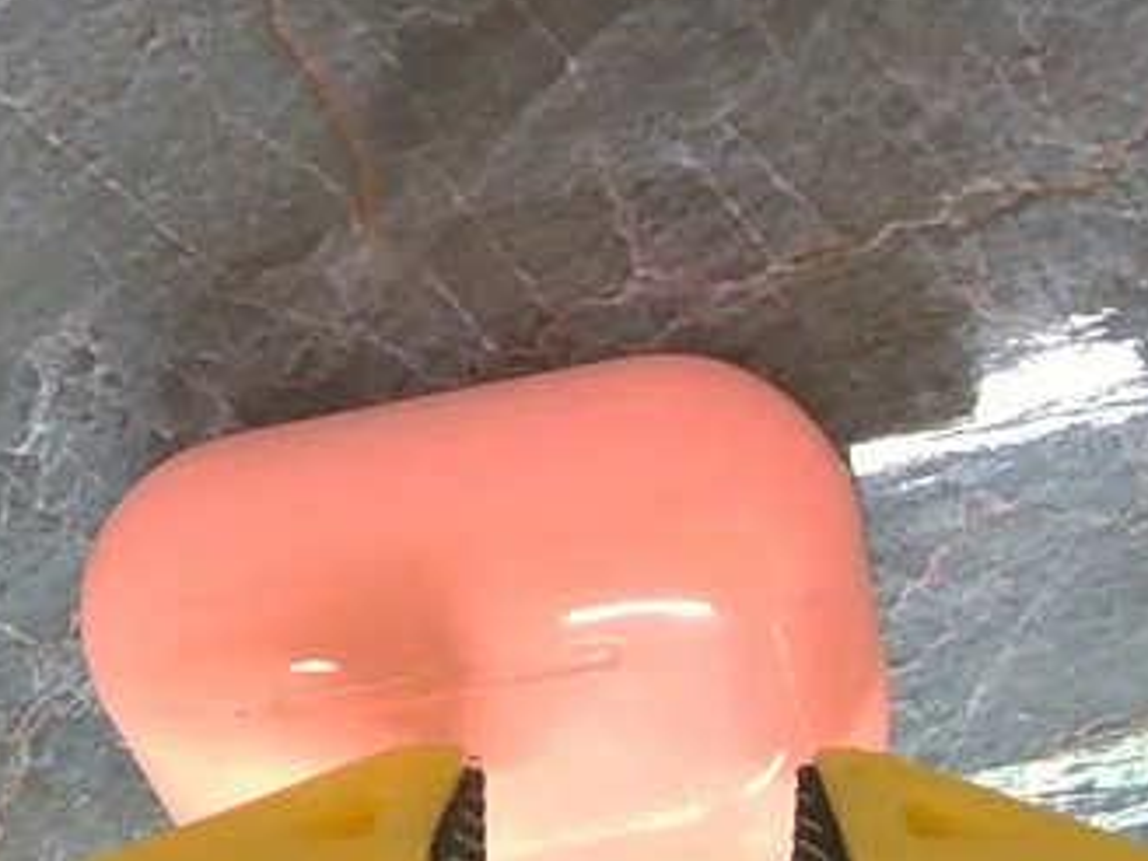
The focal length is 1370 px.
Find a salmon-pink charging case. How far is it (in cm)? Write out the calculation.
Pixel: (488, 607)
Endpoints: (109, 716), (872, 585)
Apparent size = √((872 - 109)² + (716 - 585)²) = 774 px
True size ≈ 5.8 cm
Depth = focal length × true size / apparent size = 1370 × 5.8 / 774 = 10.3 cm
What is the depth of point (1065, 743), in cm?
12.4
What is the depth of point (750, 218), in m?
0.10
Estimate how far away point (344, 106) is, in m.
0.10
